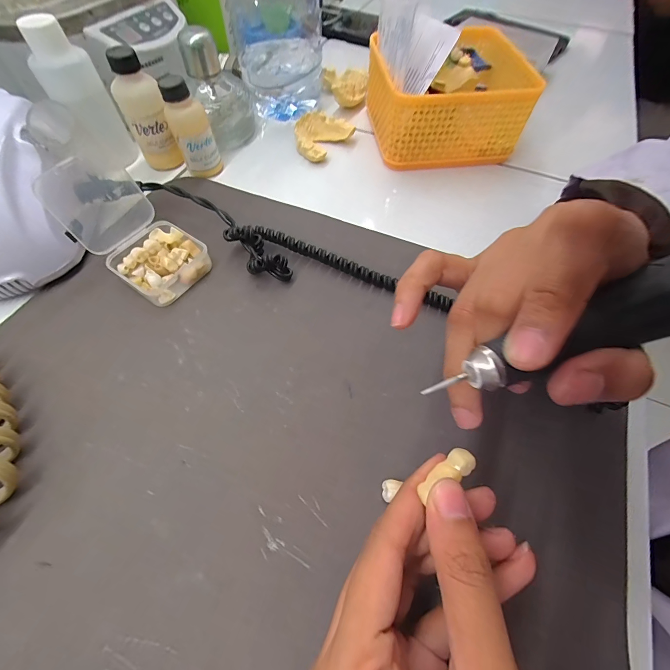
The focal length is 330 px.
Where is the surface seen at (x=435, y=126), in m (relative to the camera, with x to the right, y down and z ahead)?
(0.086, -0.179, 0.282)

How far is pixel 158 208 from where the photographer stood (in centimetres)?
28.5

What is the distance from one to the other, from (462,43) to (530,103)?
0.427ft

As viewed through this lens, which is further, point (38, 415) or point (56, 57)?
point (56, 57)

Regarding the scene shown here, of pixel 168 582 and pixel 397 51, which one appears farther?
pixel 397 51

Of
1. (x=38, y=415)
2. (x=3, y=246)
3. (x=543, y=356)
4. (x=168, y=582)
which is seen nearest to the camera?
(x=543, y=356)

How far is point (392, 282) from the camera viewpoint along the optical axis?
0.237 metres

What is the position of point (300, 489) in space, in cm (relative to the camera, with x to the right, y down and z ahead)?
(-1.8, 8.0, 17.1)

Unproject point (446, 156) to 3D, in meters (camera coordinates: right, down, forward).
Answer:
(0.104, -0.167, 0.307)

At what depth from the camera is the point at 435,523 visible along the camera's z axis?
11.6 cm

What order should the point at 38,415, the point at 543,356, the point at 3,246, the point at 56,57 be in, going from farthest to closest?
the point at 56,57
the point at 3,246
the point at 38,415
the point at 543,356

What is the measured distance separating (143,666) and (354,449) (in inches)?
5.01

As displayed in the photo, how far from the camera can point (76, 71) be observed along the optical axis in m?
0.261

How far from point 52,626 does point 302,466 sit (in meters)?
0.125

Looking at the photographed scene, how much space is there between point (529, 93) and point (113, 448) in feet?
1.282

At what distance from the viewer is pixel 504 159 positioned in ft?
1.041

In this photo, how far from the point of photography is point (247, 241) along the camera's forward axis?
24.0 cm

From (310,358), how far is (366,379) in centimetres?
3.8

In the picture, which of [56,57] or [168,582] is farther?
[56,57]

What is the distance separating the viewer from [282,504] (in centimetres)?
16.6

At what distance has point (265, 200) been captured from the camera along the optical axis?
0.966ft

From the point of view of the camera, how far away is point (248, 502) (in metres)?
0.166
